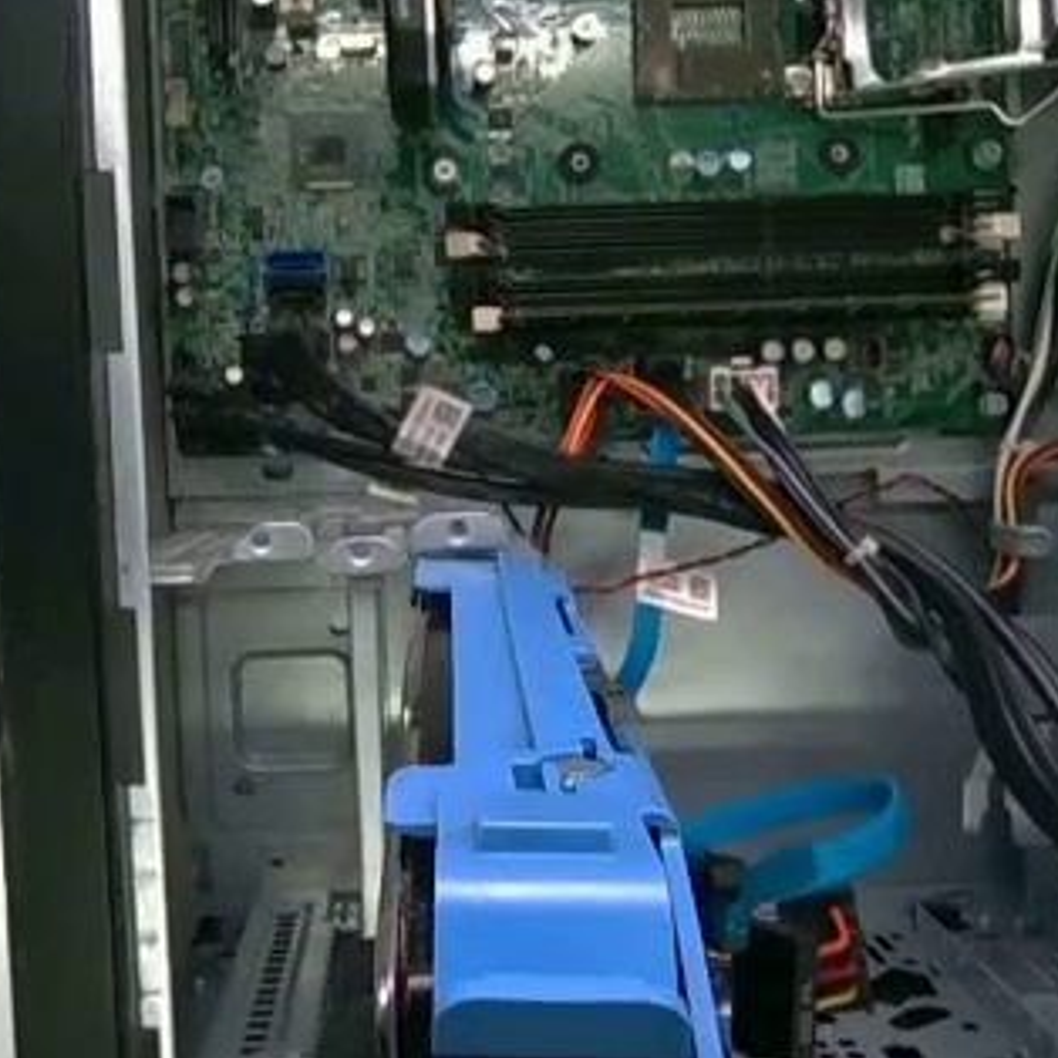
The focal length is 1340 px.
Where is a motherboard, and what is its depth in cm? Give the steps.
Location: (513, 133)
Edges: (163, 50), (999, 50)
Apparent size = 999 - 163 = 836 px
Physical size ≈ 23.8 cm
Distance = focal length × physical size / apparent size = 1340 × 23.8 / 836 = 38.1 cm
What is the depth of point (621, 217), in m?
0.378
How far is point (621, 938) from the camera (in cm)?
10.3
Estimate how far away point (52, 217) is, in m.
0.227
